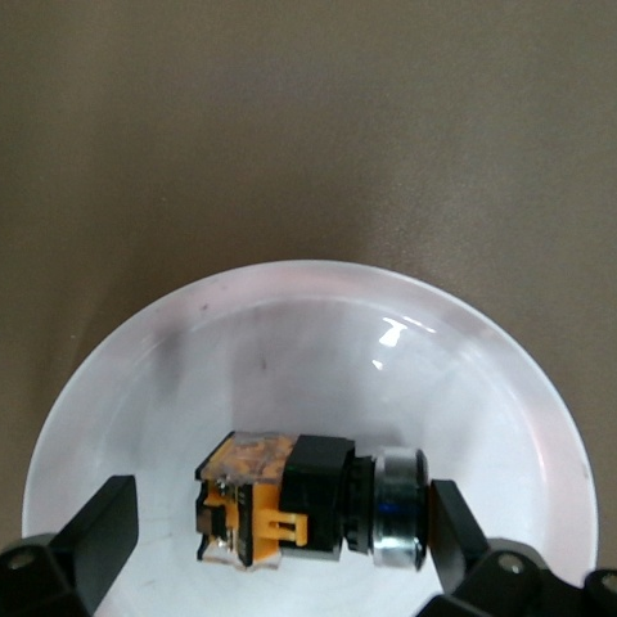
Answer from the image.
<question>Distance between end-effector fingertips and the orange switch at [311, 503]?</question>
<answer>About 2.4 centimeters.</answer>
